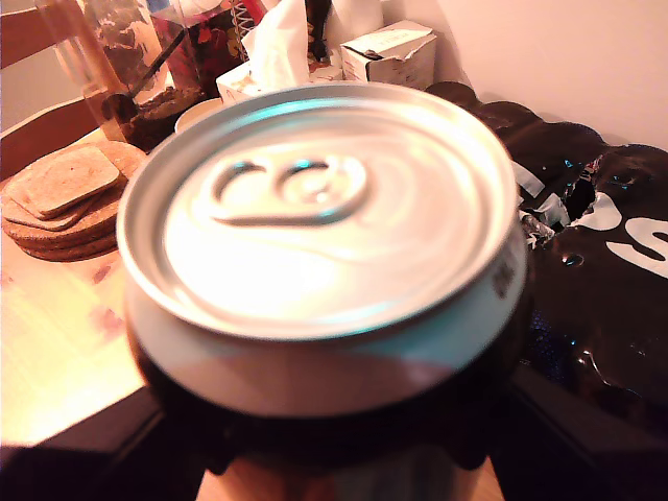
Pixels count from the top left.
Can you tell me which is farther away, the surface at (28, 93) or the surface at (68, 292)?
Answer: The surface at (28, 93) is more distant.
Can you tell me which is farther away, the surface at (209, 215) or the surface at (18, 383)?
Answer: The surface at (18, 383) is more distant.
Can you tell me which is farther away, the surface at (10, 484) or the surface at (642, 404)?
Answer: The surface at (642, 404) is more distant.
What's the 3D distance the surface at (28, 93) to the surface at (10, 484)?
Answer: About 87.5cm apart.
